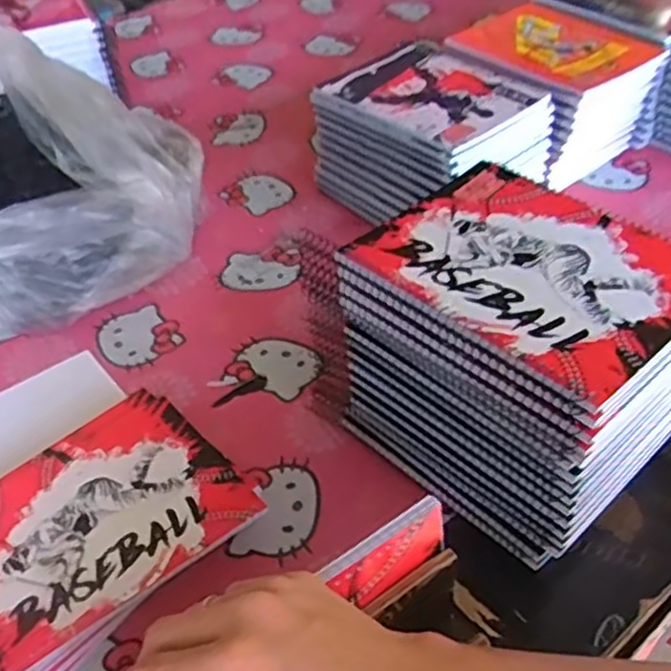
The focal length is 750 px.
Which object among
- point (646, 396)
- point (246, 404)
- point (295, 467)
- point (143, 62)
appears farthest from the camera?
point (143, 62)

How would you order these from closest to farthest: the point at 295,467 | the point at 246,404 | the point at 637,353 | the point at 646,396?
1. the point at 637,353
2. the point at 646,396
3. the point at 295,467
4. the point at 246,404

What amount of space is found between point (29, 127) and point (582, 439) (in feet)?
1.894

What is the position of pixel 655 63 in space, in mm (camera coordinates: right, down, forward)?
(365, -307, 875)

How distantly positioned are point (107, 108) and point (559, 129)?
1.509 ft

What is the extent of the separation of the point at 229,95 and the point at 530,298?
2.575 feet

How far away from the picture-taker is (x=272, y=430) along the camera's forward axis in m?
0.637

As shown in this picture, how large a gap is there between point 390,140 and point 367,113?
38mm

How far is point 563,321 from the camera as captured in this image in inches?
17.22

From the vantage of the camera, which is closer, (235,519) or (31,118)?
(235,519)

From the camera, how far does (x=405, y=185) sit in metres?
0.796

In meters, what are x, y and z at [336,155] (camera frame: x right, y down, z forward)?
(0.003, -0.197, 0.856)

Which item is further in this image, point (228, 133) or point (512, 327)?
point (228, 133)

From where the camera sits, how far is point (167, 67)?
47.42 inches

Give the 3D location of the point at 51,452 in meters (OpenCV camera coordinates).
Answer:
(-0.218, 0.091, 0.581)

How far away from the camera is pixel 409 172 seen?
2.568ft

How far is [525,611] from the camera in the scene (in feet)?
1.622

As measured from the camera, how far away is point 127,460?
1.865ft

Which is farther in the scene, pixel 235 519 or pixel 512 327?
pixel 235 519

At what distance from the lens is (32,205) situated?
0.675 metres

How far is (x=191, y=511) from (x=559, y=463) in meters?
0.258

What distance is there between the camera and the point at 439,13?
1.319 meters

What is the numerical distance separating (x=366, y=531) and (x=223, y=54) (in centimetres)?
91.1
